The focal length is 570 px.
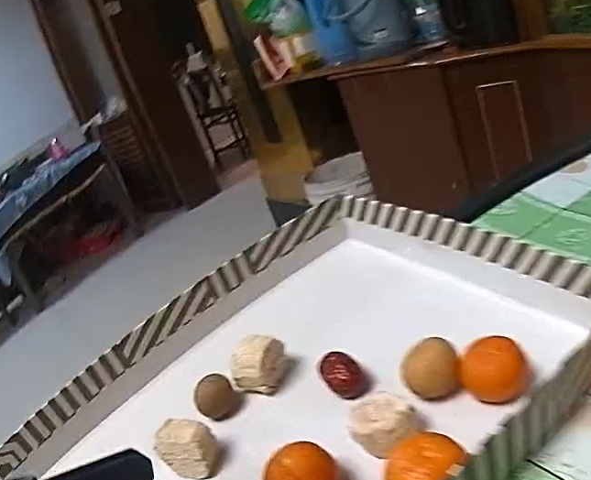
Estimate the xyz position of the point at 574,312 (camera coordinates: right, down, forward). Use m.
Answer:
(0.136, 0.031, 0.252)

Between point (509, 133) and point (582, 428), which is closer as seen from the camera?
point (582, 428)

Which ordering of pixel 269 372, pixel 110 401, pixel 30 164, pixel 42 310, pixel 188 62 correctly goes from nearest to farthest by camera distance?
pixel 269 372 < pixel 110 401 < pixel 42 310 < pixel 30 164 < pixel 188 62

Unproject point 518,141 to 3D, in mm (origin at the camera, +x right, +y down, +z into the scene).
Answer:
(567, -290, 1431)

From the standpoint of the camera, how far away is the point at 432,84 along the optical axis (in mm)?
1422

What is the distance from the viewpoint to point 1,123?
4.282m

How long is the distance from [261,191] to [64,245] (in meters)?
1.481

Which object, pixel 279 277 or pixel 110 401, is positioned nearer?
pixel 110 401

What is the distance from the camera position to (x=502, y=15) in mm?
1299

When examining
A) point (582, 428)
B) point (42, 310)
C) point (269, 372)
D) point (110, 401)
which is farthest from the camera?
point (42, 310)

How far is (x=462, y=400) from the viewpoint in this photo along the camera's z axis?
0.240 m

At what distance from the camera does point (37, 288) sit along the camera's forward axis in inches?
145.07

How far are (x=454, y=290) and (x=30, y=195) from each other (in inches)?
143.77

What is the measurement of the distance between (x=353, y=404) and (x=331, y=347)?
0.050 metres

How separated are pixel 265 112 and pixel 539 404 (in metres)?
2.184

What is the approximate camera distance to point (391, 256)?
14.44 inches

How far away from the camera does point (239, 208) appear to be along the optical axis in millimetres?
3395

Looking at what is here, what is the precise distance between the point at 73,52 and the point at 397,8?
3.764 meters

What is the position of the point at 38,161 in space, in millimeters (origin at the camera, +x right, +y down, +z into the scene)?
(-1982, -739, 4053)

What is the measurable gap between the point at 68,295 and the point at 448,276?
349.5 centimetres

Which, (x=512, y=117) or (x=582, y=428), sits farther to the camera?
(x=512, y=117)

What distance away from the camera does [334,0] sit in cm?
154.1

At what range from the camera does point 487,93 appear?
1.387 metres
